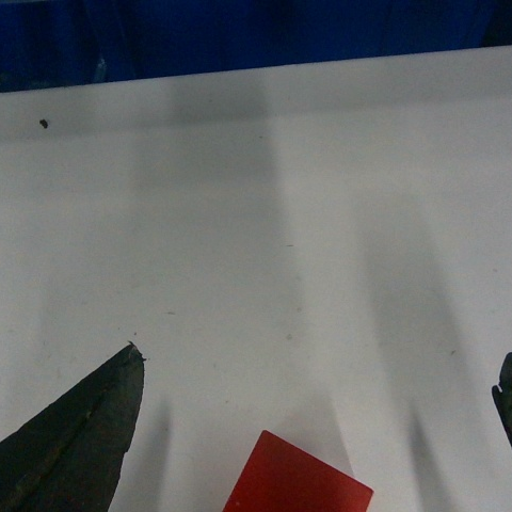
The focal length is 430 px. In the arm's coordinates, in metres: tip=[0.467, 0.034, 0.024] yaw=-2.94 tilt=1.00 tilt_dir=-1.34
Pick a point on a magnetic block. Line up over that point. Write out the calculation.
Magnetic block: at (299, 483)
Where the gripper would land: (316, 405)
Offset right in the image ~ -0.005 m
Offset up in the image ~ -0.026 m
Image right, in the arm's axes = (cos(yaw), sin(yaw)) = (cos(-2.94), sin(-2.94)) = (-0.980, -0.200)
Image up, in the arm's axes = (-sin(yaw), cos(yaw)) = (0.200, -0.980)
Move = offset right * image right + offset up * image up = -0.005 * (-0.980, -0.200) + (-0.026) * (0.200, -0.980) = (0.000, 0.026) m
Goal = tip + move = (0.467, 0.034) + (0.000, 0.026) = (0.467, 0.060) m
Distance to move = sqrt(0.000**2 + 0.026**2) = 0.026 m
Lined up to begin with (within 0.02 m)? 0.026 >= 0.02, so no
